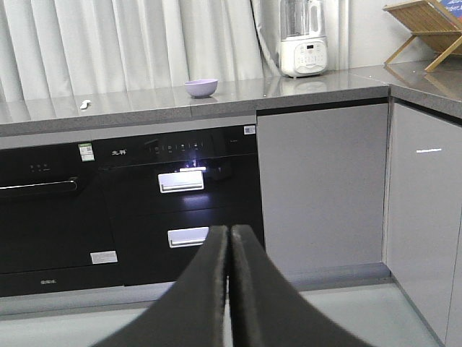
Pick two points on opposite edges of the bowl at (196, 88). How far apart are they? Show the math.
True size ~ 11.6 cm
Endpoints: (185, 88), (216, 88)
Apparent size = 216 - 185 = 31 px
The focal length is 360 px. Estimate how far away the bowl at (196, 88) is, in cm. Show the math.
Depth = focal length * true size / apparent size = 360 * 11.6 / 31 = 134.7 cm
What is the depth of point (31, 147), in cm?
128.5
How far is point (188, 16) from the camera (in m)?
1.723
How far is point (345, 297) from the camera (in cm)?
144.7
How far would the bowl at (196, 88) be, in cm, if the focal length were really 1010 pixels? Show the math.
Depth = focal length * true size / apparent size = 1010 * 11.6 / 31 = 377.9 cm
